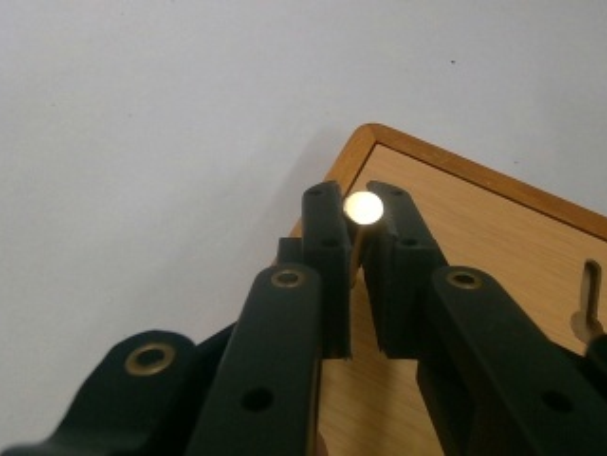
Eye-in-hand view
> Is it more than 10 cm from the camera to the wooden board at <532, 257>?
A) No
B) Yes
B)
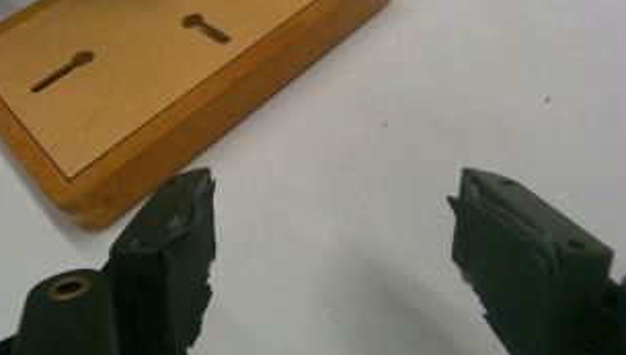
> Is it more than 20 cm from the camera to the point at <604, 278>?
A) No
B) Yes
A)
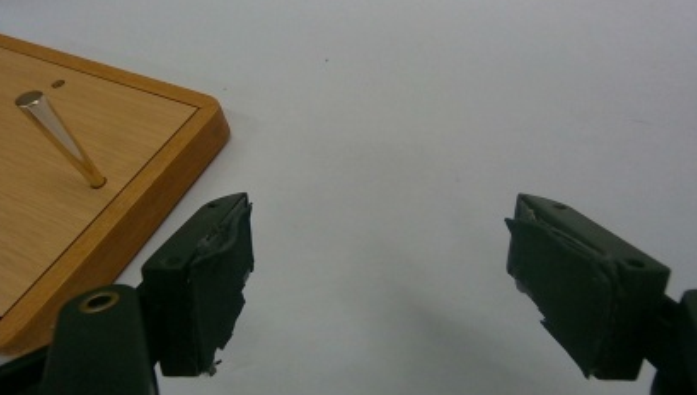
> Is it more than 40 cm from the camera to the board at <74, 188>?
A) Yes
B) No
B)
